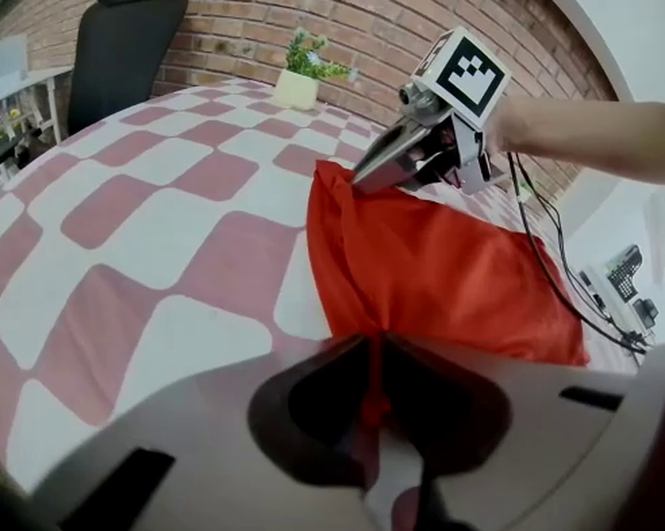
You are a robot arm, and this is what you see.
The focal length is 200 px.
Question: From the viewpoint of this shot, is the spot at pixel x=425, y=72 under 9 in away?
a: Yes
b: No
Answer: a: Yes

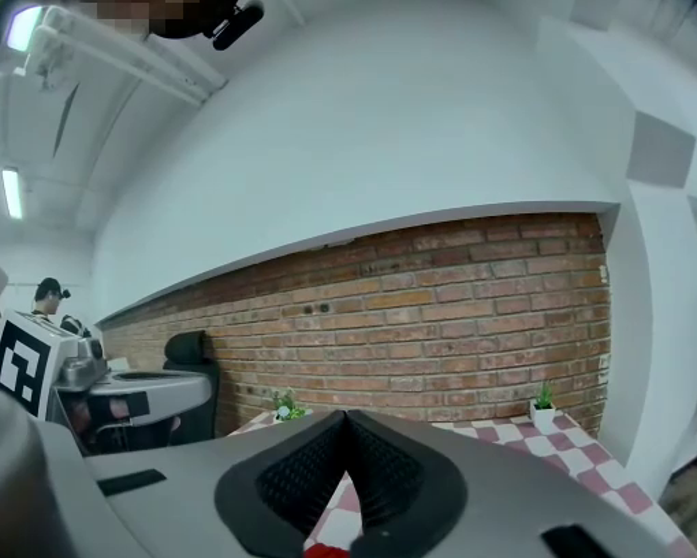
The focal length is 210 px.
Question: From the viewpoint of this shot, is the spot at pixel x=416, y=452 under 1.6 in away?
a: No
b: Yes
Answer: a: No

